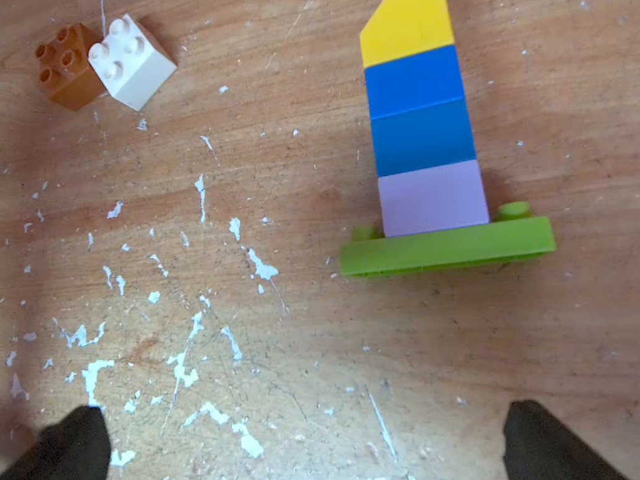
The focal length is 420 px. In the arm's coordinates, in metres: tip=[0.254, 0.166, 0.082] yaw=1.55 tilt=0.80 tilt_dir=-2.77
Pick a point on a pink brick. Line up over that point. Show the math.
Pink brick: at (432, 199)
Going straight down, the gripper lands at: (375, 377)
Error right in the picture ≈ 0.028 m
Error up in the picture ≈ 0.056 m
Picture right, in the arm's axes = (cos(yaw), sin(yaw)) = (cos(1.55), sin(1.55)) = (0.021, 1.000)
Picture up, in the arm's axes = (-sin(yaw), cos(yaw)) = (-1.000, 0.021)
Move = error right * picture right + error up * picture up = 0.028 * (0.021, 1.000) + 0.056 * (-1.000, 0.021) = (-0.055, 0.029) m
Goal = tip + move = (0.254, 0.166) + (-0.055, 0.029) = (0.199, 0.195) m
Length of the move = sqrt((-0.055)^2 + 0.029^2) = 0.062 m
Lined up before the move (within 0.02 m)? 0.062 >= 0.02, so no
